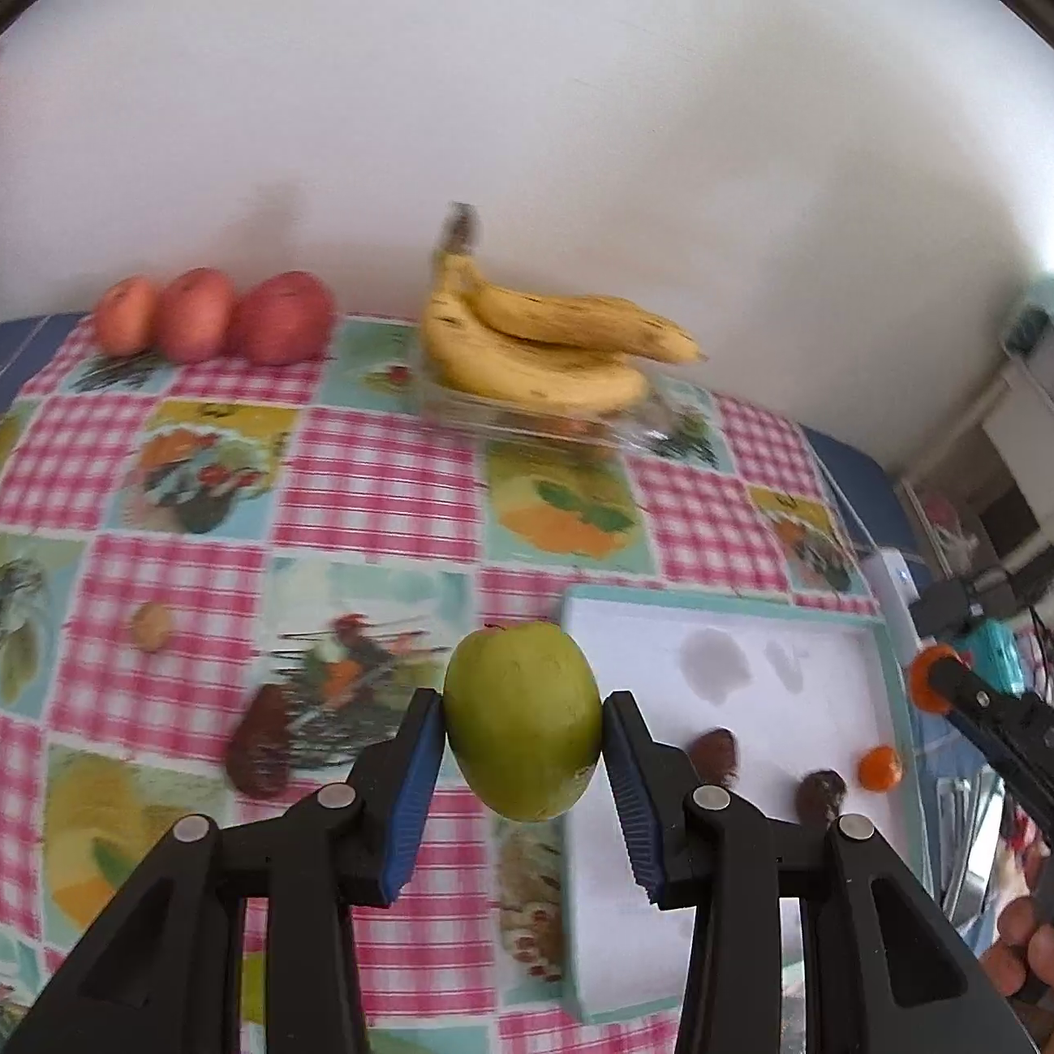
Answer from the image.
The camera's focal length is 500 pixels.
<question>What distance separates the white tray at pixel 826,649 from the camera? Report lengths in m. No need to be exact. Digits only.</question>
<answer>0.34</answer>
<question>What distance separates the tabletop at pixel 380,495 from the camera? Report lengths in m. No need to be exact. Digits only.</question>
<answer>0.30</answer>
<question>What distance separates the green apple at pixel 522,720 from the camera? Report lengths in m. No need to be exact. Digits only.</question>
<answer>0.10</answer>
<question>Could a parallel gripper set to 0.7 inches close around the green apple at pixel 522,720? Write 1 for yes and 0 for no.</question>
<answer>0</answer>
